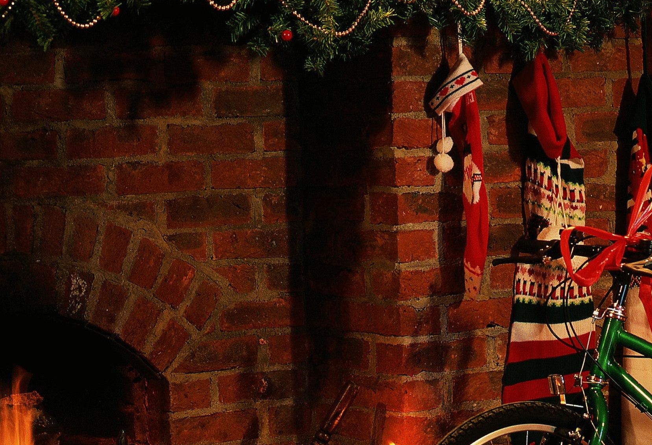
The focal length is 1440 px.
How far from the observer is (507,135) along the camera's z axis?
3.51 m

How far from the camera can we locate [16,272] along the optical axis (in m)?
3.26

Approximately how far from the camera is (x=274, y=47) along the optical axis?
3501mm

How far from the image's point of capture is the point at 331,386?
356 cm

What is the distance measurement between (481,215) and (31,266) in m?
1.03

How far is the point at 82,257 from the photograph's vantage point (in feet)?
10.9

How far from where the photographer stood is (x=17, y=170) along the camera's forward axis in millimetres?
3260

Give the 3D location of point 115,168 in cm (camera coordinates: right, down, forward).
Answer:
(-49, -12, 335)

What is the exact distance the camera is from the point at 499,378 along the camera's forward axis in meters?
3.52

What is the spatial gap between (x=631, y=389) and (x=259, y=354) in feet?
3.15

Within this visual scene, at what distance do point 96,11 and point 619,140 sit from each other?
147 centimetres

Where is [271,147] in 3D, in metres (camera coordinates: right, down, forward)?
(-0.13, -0.18, 3.52)

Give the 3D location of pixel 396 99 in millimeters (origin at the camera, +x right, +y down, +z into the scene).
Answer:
(161, -282, 3299)

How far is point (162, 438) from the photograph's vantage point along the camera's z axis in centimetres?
346

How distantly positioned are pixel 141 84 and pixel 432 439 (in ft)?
3.52

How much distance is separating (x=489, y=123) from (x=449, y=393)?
2.15 ft

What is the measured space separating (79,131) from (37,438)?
79cm

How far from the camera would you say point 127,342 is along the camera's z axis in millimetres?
3381
